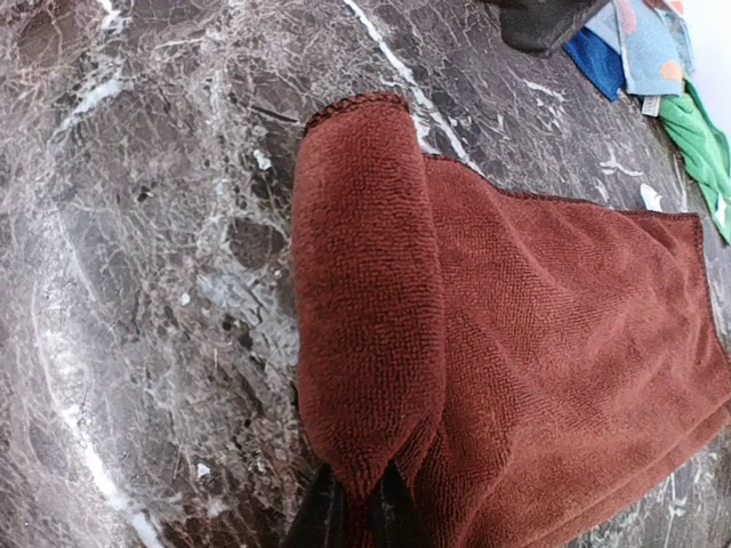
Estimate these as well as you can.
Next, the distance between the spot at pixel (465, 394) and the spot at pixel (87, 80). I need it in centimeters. 16.7 cm
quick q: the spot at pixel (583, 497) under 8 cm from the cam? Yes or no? No
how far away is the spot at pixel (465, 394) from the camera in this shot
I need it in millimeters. 113 mm
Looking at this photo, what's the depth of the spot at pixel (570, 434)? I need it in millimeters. 127 mm
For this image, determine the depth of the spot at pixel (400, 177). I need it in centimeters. 9.8 cm
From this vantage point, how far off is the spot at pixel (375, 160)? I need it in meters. 0.098 m
